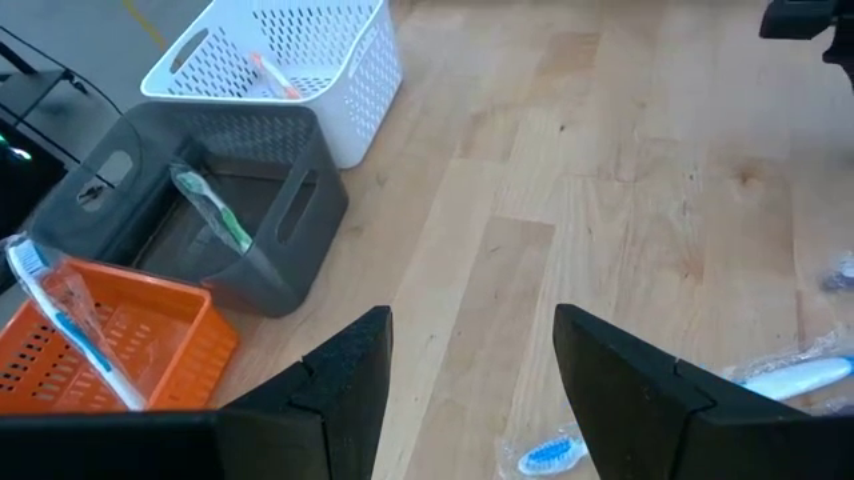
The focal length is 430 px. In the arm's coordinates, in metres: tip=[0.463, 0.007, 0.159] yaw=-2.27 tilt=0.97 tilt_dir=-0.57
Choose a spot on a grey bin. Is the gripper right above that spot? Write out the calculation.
Grey bin: pixel (287, 254)
Spot straight below the gripper: (504, 441)
Offset right in the image: about -0.128 m
Offset up in the image: about 0.110 m
Image right, in the arm's axes = (cos(yaw), sin(yaw)) = (cos(-2.27), sin(-2.27)) = (-0.644, -0.765)
Image up, in the arm's axes = (-sin(yaw), cos(yaw)) = (0.765, -0.644)
Move = offset right * image right + offset up * image up = -0.128 * (-0.644, -0.765) + 0.110 * (0.765, -0.644) = (0.167, 0.027) m
Target = tip + move = (0.463, 0.007) + (0.167, 0.027) = (0.630, 0.034) m
Distance to move = sqrt(0.167^2 + 0.027^2) = 0.169 m
Lined up (within 0.02 m)? 0.169 >= 0.02, so no
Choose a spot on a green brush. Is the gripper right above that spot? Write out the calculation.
Green brush: pixel (227, 216)
Spot straight below the gripper: (504, 441)
Offset right in the image: about -0.212 m
Offset up in the image: about 0.179 m
Image right, in the arm's axes = (cos(yaw), sin(yaw)) = (cos(-2.27), sin(-2.27)) = (-0.644, -0.765)
Image up, in the arm's axes = (-sin(yaw), cos(yaw)) = (0.765, -0.644)
Move = offset right * image right + offset up * image up = -0.212 * (-0.644, -0.765) + 0.179 * (0.765, -0.644) = (0.273, 0.047) m
Target = tip + move = (0.463, 0.007) + (0.273, 0.047) = (0.736, 0.054) m
Distance to move = sqrt(0.273^2 + 0.047^2) = 0.277 m
Lined up (within 0.02 m)? 0.277 >= 0.02, so no
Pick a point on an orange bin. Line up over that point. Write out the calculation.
Orange bin: pixel (202, 339)
Spot straight below the gripper: (504, 441)
Offset right in the image: about -0.179 m
Offset up in the image: about 0.057 m
Image right, in the arm's axes = (cos(yaw), sin(yaw)) = (cos(-2.27), sin(-2.27)) = (-0.644, -0.765)
Image up, in the arm's axes = (-sin(yaw), cos(yaw)) = (0.765, -0.644)
Move = offset right * image right + offset up * image up = -0.179 * (-0.644, -0.765) + 0.057 * (0.765, -0.644) = (0.159, 0.100) m
Target = tip + move = (0.463, 0.007) + (0.159, 0.100) = (0.622, 0.107) m
Distance to move = sqrt(0.159^2 + 0.100^2) = 0.188 m
Lined up already (within 0.02 m)? 0.188 >= 0.02, so no
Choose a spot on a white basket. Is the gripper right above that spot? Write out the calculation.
White basket: pixel (362, 60)
Spot straight below the gripper: (504, 441)
Offset right in the image: about -0.080 m
Offset up in the image: about 0.263 m
Image right, in the arm's axes = (cos(yaw), sin(yaw)) = (cos(-2.27), sin(-2.27)) = (-0.644, -0.765)
Image up, in the arm's axes = (-sin(yaw), cos(yaw)) = (0.765, -0.644)
Move = offset right * image right + offset up * image up = -0.080 * (-0.644, -0.765) + 0.263 * (0.765, -0.644) = (0.253, -0.108) m
Target = tip + move = (0.463, 0.007) + (0.253, -0.108) = (0.716, -0.101) m
Distance to move = sqrt(0.253^2 + (-0.108)^2) = 0.275 m
Lined up (within 0.02 m)? 0.275 >= 0.02, so no
